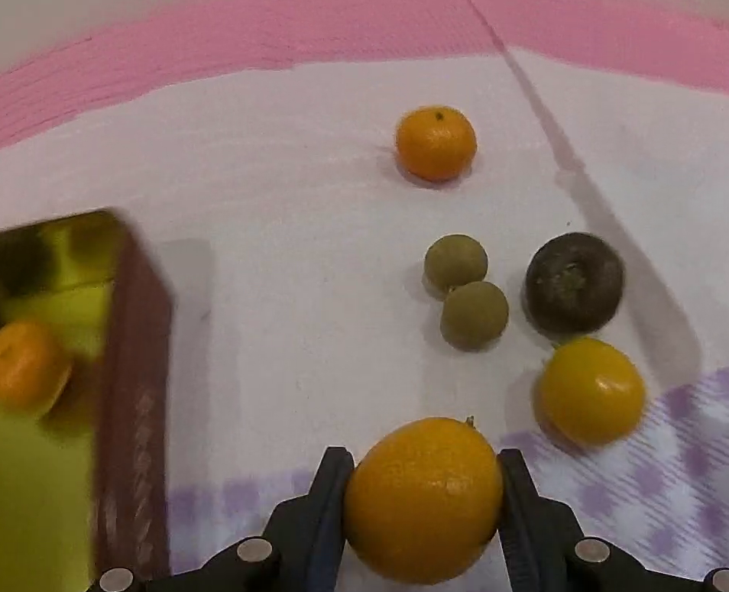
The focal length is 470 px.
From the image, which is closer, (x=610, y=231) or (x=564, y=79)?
(x=610, y=231)

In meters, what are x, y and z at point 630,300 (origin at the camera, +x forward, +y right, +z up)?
(0.188, 0.119, 0.000)

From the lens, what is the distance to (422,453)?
0.10 meters

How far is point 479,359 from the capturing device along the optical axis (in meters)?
0.18

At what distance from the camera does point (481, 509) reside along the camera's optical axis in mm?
91

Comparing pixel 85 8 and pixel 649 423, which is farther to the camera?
pixel 85 8

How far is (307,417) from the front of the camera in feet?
0.55

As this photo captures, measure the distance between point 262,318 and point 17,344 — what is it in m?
0.10

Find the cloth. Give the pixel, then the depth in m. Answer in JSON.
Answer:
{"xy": [687, 509], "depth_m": 0.142}

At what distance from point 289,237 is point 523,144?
13.8cm

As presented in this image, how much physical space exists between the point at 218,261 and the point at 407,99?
146 mm

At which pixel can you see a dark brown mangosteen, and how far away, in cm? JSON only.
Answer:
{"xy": [574, 282], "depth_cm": 16.8}

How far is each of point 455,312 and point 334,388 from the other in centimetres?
5.3

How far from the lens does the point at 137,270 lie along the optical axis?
0.15m

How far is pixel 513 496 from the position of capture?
0.296 ft

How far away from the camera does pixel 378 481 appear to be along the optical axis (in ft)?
0.32

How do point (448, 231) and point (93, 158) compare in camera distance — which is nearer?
point (448, 231)

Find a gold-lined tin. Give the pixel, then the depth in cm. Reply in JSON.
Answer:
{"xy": [129, 311], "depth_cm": 14.7}

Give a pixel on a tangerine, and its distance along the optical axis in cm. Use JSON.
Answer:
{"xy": [436, 143], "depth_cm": 20.6}

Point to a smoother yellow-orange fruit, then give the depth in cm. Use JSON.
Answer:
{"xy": [589, 391], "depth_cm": 14.0}

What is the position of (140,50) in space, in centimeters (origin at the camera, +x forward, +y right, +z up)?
(30.8, -18.2, 19.7)

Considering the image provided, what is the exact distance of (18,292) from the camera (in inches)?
7.37
